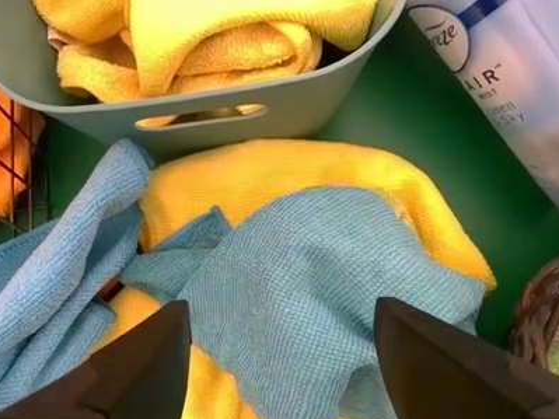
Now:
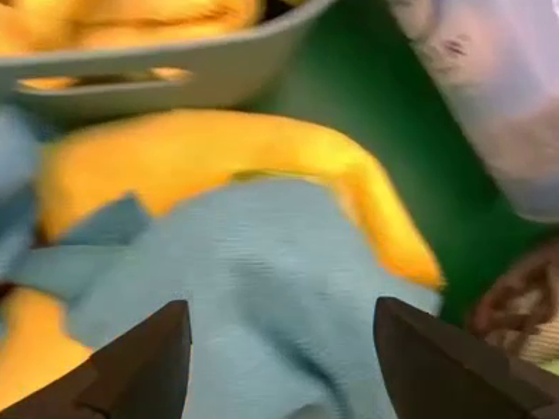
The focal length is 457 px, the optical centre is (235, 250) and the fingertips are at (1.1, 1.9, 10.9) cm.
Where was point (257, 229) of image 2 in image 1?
[323, 226]
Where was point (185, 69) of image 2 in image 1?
[260, 105]
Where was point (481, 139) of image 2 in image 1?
[524, 153]
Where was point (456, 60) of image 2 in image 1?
[493, 86]
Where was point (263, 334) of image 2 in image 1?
[329, 311]
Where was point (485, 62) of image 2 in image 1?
[521, 85]
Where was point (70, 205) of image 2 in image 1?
[168, 219]
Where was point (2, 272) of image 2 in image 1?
[116, 270]
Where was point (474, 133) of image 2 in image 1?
[517, 148]
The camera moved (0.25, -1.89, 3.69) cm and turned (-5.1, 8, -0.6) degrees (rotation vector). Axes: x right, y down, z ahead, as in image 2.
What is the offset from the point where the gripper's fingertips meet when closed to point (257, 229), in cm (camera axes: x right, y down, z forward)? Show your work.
Same point in image 1: (323, 226)
Lens distortion: small
With the camera's turn undone = (323, 226) rotated by (5.1, -8, 0.6) degrees = (259, 186)
Shift in y = 186 - 229 = -43 px
Pixels from centre = 186 - 250 = -64 px
Depth = (focal length · move down - pixels from centre · move ahead) / shift = (457 · (-1.89) - (-64) · 3.69) / (-43) = (-863.73 - (-236.16)) / (-43) = -627.57 / (-43) = 14.6 cm
Right of the camera = (x - centre x) · depth / focal length = (257 - 235) · 14.6 / 457 = 0.7 cm
Down from the camera = (y - centre y) · depth / focal length = (229 - 250) · 14.6 / 457 = -0.7 cm
Offset = (right, down, depth) - fingertips = (0.7, -0.7, 14.6) - (1.1, 1.9, 10.9) = (-0.4, -2.6, 3.7) cm
Would closing now pinch that exact spot? no
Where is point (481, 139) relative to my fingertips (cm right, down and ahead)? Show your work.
Same point in image 1: (524, 153)
Lens distortion: small
With the camera's turn undone = (524, 153) rotated by (5.1, -8, 0.6) degrees = (448, 121)
Shift in x = 448 - 481 = -33 px
Pixels from centre = 448 - 235 = 213 px
Depth = (focal length · move right - pixels from centre · move ahead) / shift = (457 · 0.25 - 213 · 3.69) / (-33) = (114.25 - 785.97) / (-33) = -671.72 / (-33) = 20.4 cm
Right of the camera = (x - centre x) · depth / focal length = (481 - 235) · 20.4 / 457 = 11.0 cm
Down from the camera = (y - centre y) · depth / focal length = (139 - 250) · 20.4 / 457 = -5.0 cm
Offset = (right, down, depth) - fingertips = (11.0, -5.0, 20.4) - (1.1, 1.9, 10.9) = (9.9, -6.9, 9.5) cm
Would closing now pinch that exact spot? no
